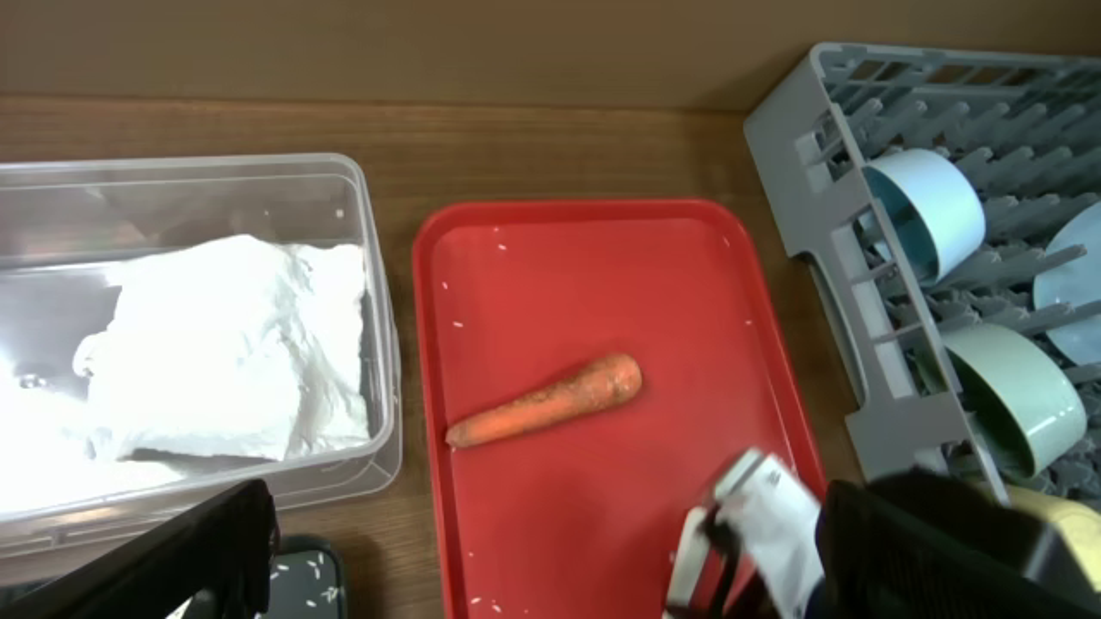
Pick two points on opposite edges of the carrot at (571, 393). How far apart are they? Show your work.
Physical size ≈ 14.3 cm
Edge pixels: (447, 435), (639, 371)
Size in the image = √((639 - 447)² + (435 - 371)²) = 202 px
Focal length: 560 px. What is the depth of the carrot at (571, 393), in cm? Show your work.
Depth = focal length × physical size / size in the image = 560 × 14.3 / 202 = 39.6 cm
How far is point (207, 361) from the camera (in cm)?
32.6
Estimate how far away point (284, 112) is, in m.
0.46
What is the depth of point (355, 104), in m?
0.48
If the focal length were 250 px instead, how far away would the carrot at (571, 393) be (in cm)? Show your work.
Depth = focal length × physical size / size in the image = 250 × 14.3 / 202 = 17.7 cm
